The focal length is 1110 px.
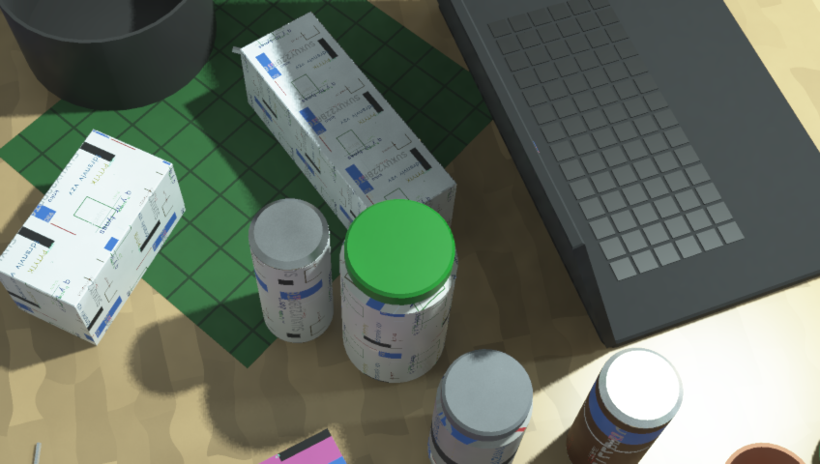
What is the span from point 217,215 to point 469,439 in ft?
1.004

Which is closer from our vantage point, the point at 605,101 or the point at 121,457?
the point at 121,457

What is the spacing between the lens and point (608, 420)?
69.3cm

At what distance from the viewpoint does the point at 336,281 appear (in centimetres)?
86.1

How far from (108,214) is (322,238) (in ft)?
0.577

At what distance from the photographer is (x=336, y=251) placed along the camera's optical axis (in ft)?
2.862

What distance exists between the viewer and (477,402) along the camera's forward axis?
0.685 metres

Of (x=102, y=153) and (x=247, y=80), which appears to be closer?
(x=102, y=153)

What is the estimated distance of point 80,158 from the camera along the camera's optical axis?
82.1 centimetres

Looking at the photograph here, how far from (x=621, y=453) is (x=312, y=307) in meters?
0.233

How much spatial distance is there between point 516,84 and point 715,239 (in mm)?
209

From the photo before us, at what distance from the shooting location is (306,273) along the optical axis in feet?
2.397

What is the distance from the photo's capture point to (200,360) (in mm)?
826

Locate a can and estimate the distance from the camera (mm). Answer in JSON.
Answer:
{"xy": [626, 409], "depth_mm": 680}

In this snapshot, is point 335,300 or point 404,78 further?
point 404,78

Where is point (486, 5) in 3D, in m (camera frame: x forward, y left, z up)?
(0.978, -0.068, 0.200)

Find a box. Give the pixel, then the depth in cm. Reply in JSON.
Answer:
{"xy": [92, 236], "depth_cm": 79.1}

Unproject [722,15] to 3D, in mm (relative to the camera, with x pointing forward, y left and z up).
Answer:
(982, -277, 191)

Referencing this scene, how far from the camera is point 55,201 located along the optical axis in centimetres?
80.3
